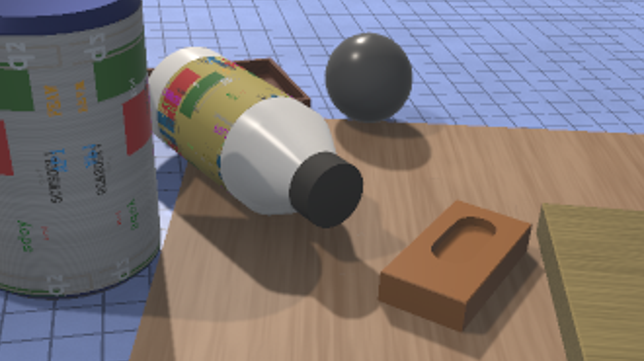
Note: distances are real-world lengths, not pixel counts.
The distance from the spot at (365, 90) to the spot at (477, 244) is 0.134 m.
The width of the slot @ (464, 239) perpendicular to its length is 0.019 m.
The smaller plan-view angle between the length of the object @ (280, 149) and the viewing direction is 38 deg.
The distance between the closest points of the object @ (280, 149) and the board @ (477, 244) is 0.031 m.
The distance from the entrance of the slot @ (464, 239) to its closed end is 0.005 m.
